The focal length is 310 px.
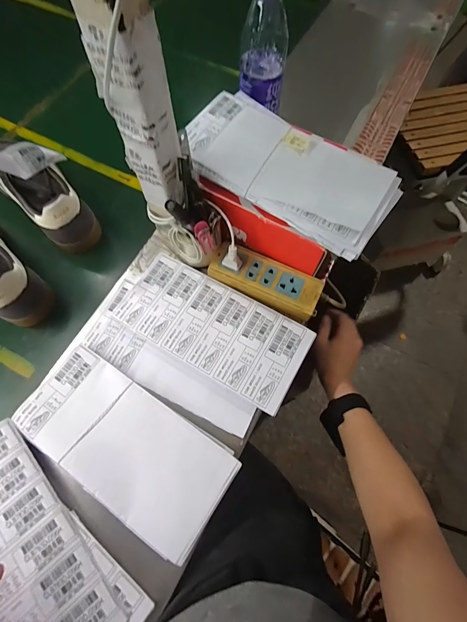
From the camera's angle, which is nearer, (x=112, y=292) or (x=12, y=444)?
(x=12, y=444)

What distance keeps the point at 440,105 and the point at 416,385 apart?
81.5 centimetres

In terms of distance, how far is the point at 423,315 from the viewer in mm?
1163

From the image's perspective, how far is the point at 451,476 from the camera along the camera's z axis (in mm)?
957

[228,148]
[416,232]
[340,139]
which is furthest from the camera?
[416,232]

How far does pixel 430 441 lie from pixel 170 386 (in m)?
0.968

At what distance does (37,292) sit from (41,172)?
0.177 metres

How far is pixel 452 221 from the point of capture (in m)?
1.013

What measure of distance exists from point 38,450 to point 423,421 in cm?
105.7

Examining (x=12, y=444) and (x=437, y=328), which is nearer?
(x=12, y=444)

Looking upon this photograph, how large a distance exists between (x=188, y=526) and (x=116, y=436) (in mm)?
127

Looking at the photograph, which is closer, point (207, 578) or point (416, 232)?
point (207, 578)

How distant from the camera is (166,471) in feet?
1.165

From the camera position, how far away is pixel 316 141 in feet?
1.279

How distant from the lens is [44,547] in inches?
12.76

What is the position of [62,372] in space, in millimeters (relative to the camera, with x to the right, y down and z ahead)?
(-213, 77, 390)

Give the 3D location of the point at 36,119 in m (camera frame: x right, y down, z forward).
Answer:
(-0.385, -0.373, 0.608)

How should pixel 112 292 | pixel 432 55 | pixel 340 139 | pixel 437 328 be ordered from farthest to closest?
pixel 437 328
pixel 432 55
pixel 340 139
pixel 112 292

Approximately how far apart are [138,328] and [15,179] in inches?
11.04

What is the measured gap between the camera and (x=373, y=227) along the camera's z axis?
13.84 inches

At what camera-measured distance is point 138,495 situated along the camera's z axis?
0.347 metres

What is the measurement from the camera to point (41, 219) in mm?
437

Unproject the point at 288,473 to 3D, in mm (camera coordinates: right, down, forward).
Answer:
(175, 514, 984)
